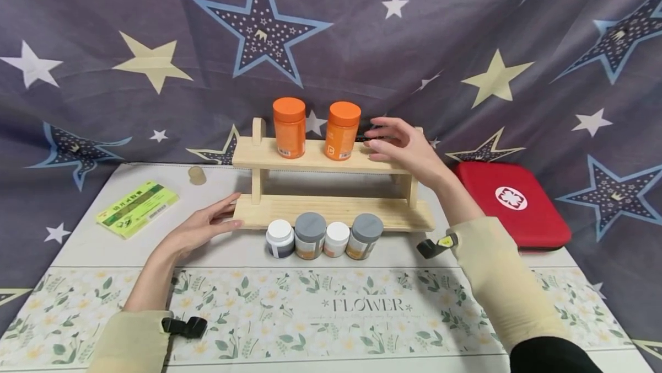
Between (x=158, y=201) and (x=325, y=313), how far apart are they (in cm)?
40.9

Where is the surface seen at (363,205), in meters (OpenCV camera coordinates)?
(0.067, 0.043, 0.551)

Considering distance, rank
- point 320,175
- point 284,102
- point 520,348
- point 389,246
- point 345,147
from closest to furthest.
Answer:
point 520,348, point 284,102, point 345,147, point 389,246, point 320,175

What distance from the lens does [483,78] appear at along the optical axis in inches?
19.75

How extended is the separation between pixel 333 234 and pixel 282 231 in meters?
0.087

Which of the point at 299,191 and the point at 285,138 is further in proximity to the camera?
the point at 299,191

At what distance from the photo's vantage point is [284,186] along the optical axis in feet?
1.995

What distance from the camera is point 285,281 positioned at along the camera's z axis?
1.550 ft

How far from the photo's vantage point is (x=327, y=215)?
522 millimetres

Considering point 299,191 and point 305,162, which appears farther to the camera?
point 299,191

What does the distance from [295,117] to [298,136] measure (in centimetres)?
4.0

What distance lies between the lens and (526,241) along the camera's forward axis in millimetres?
498

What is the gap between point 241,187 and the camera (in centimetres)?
61.0

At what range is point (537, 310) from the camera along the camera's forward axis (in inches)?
12.08

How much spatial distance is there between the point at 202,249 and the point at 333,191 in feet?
0.966

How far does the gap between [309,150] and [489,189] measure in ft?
1.339

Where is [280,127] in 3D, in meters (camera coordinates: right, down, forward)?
(-0.084, -0.109, 0.442)

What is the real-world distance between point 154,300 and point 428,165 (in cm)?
45.3

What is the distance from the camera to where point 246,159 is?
1.588 feet

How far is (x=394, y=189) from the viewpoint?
0.628 metres

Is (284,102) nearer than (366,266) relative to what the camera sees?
Yes

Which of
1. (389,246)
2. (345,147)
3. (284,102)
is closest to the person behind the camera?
(284,102)

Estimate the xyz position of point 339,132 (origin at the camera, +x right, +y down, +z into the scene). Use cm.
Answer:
(1.4, -10.0, 44.8)
